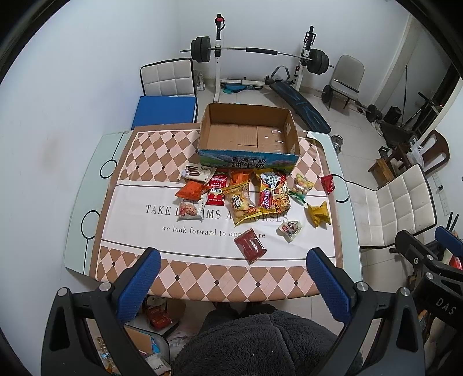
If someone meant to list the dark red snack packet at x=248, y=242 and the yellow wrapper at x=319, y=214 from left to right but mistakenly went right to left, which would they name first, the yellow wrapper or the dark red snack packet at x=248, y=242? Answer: The yellow wrapper
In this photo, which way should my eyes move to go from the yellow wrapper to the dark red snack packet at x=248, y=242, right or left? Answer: Left
